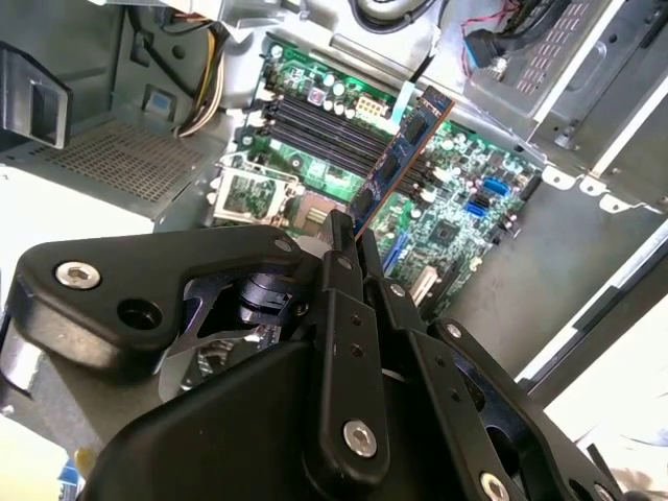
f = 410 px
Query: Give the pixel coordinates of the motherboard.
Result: (464, 183)
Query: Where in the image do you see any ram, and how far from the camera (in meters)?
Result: (402, 157), 0.154 meters
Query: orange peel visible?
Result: no
